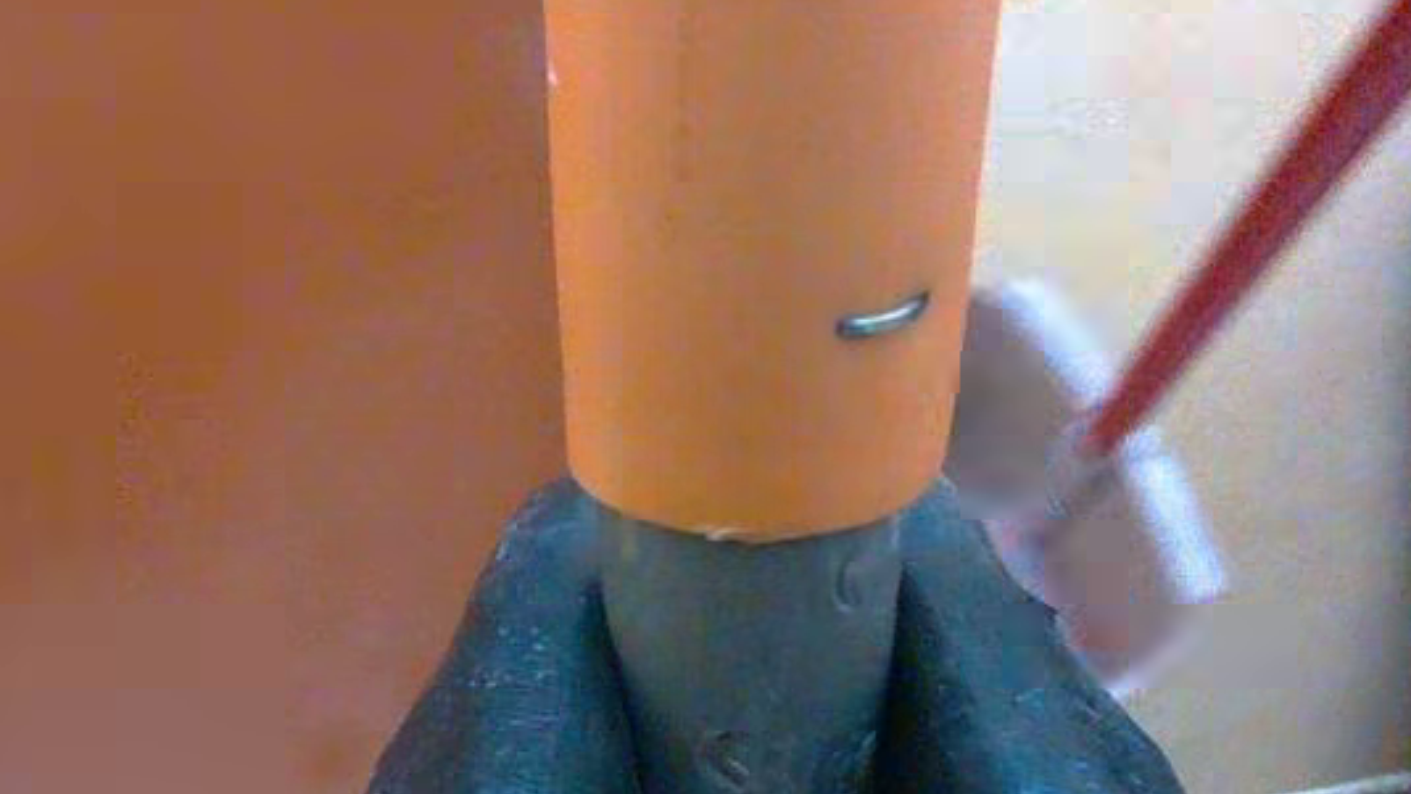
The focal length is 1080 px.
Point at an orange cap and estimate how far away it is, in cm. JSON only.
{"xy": [771, 17], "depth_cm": 5.4}
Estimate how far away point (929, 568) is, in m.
0.072
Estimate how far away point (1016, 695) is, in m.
0.064
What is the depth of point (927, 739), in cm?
6.6
